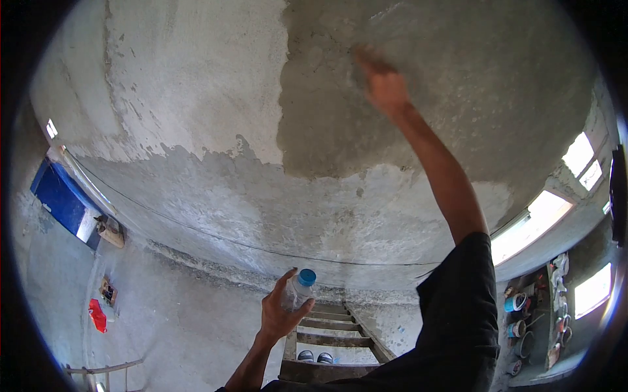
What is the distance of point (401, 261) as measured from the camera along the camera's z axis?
3.987ft

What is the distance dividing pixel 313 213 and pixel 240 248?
2.811 ft

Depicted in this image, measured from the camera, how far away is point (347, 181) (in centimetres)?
66.7

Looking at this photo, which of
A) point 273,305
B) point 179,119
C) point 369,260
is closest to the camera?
point 273,305

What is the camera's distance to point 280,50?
0.334 m

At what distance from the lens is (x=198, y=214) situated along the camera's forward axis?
108.0cm

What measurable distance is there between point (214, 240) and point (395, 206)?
1322 millimetres

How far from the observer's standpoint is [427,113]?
1.333ft

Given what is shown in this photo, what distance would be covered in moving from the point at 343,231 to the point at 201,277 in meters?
2.135

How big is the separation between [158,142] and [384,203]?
93.1cm

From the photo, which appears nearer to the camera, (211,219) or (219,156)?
(219,156)

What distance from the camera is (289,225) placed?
3.194ft

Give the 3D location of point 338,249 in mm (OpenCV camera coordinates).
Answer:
(124, 314, 1143)

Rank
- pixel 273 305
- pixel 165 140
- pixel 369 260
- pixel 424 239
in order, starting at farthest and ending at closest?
pixel 369 260 → pixel 424 239 → pixel 165 140 → pixel 273 305

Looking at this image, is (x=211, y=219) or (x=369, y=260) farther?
(x=369, y=260)

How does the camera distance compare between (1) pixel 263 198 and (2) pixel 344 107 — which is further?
(1) pixel 263 198

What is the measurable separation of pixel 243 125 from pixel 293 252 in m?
0.962

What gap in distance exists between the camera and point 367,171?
609mm

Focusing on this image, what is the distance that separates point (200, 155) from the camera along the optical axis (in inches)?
24.94

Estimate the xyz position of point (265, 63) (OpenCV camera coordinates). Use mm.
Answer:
(-115, -290, 361)

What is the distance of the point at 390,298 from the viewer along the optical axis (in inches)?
84.10

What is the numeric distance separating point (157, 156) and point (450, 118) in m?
1.068

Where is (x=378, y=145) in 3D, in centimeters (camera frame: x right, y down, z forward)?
(16.6, -13.7, 52.0)
